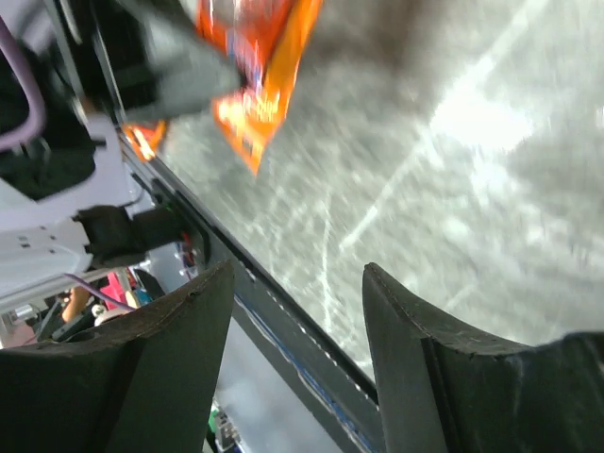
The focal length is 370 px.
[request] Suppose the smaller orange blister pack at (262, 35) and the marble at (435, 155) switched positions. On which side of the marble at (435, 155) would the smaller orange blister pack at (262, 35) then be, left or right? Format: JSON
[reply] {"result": "right"}
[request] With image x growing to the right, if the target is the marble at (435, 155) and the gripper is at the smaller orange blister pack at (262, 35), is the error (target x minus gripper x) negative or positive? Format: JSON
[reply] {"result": "positive"}
